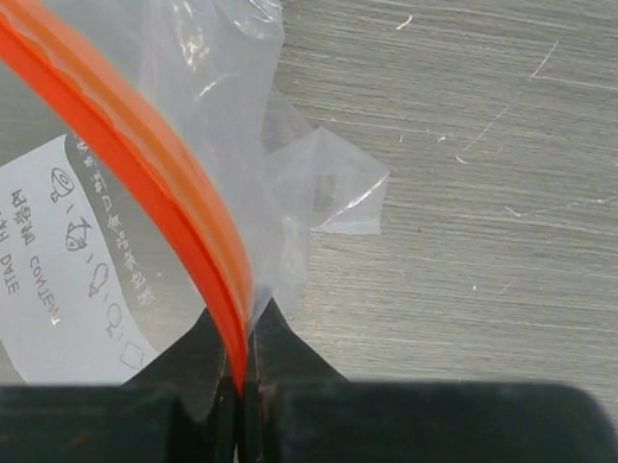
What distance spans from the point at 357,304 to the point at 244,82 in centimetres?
15.1

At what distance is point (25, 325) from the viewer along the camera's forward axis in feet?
0.998

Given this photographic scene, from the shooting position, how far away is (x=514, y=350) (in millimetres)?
371

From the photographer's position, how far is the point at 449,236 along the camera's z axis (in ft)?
1.159

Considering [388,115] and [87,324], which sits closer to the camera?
[87,324]

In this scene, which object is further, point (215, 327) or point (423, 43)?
point (423, 43)

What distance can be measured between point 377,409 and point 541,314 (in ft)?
1.220

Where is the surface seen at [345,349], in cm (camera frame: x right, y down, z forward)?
(2.2, 7.4, 34.6)

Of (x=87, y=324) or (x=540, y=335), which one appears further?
(x=540, y=335)

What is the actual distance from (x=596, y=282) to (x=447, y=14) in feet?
0.652

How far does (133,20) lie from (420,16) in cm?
17.0

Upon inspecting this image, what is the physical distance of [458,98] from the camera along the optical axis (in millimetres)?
345

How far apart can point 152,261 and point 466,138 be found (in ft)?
0.675

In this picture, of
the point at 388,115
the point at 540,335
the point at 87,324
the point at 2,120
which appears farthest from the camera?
the point at 540,335

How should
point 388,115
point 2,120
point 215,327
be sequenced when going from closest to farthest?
point 215,327
point 2,120
point 388,115

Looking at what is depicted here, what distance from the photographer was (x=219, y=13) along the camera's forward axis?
31.6cm

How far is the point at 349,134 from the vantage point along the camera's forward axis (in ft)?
1.092

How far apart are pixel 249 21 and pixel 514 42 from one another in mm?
164

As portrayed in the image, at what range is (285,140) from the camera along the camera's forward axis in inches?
12.86

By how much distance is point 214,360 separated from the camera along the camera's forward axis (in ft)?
0.297

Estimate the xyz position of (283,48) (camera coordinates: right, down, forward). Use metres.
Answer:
(-0.015, -0.107, 0.320)

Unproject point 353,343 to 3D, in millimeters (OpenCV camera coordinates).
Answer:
(27, 70, 347)

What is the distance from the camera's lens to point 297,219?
1.088 ft
